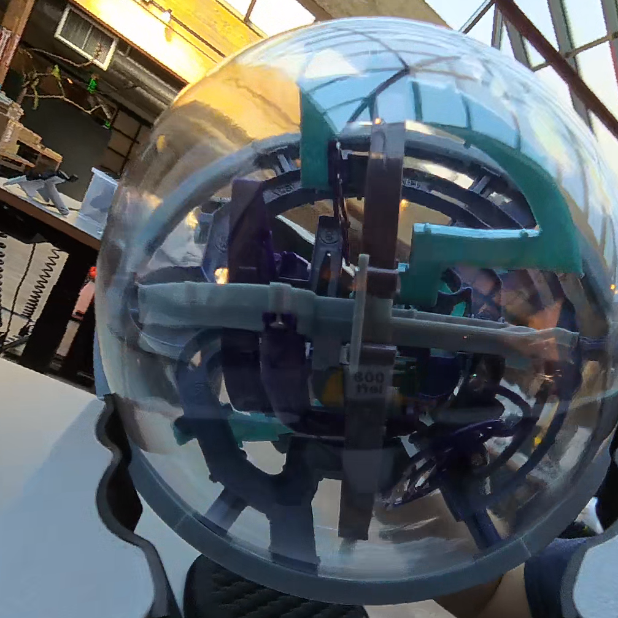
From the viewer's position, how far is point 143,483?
121mm

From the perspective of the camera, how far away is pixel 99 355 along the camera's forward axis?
12.8 cm

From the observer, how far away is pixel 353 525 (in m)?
0.108

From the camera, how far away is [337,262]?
10.6 centimetres

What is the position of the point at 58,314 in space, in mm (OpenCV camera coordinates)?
(-791, 50, 1743)

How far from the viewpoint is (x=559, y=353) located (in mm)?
104

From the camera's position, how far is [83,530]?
0.269 feet

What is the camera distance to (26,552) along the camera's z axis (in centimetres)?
7.8

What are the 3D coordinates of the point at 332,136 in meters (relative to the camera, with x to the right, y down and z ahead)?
(0.006, -0.033, 0.111)

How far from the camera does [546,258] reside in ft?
0.344

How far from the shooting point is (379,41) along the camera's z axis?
124 millimetres

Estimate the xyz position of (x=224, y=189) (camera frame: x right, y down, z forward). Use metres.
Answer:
(-0.017, -0.023, 0.116)
